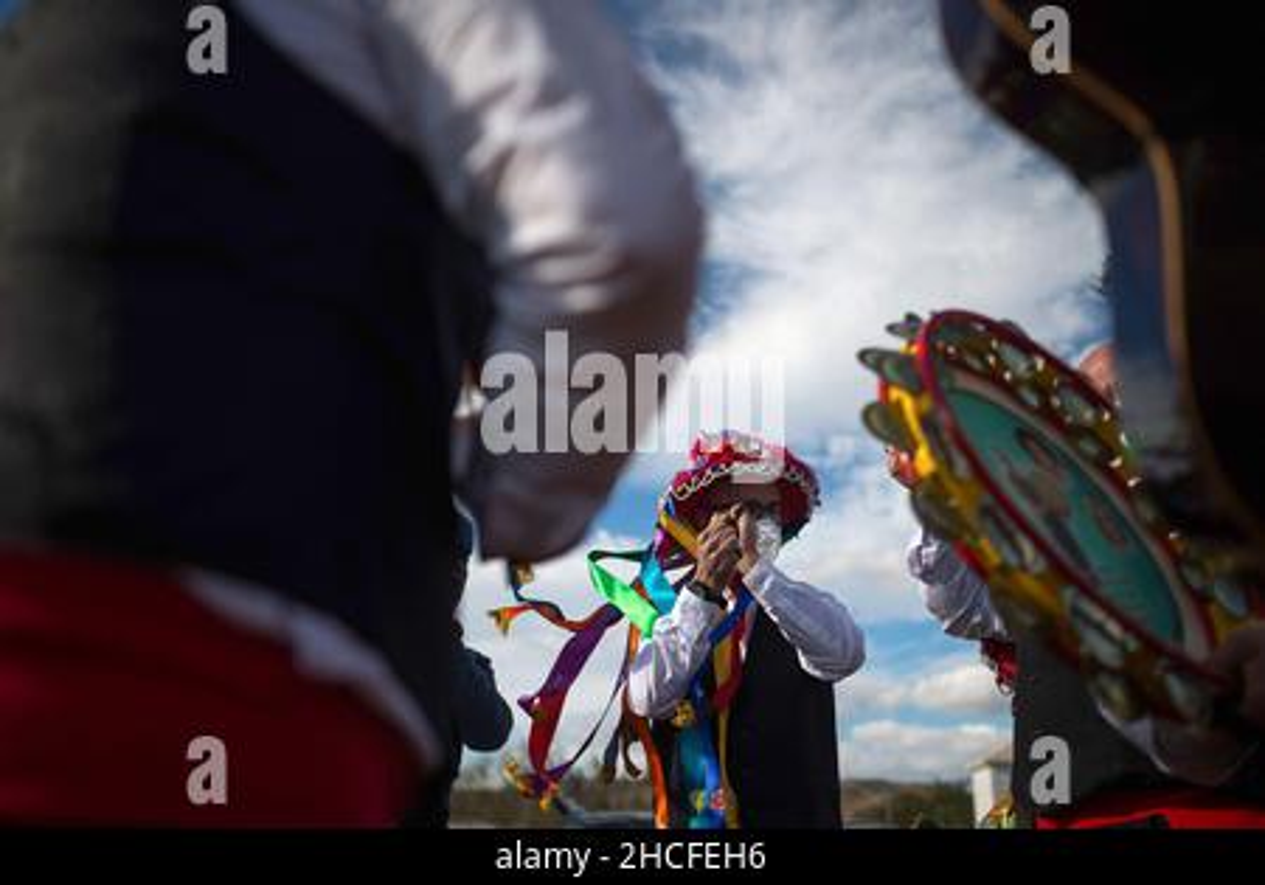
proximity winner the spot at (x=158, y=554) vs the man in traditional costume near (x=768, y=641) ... the spot at (x=158, y=554)
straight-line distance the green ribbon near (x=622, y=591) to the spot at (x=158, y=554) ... 2.44 meters
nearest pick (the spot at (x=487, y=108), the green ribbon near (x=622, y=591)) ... the spot at (x=487, y=108)
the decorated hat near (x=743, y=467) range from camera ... 4.36 meters
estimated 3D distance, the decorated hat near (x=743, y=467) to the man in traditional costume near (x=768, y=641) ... 0.39 meters
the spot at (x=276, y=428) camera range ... 2.02 meters
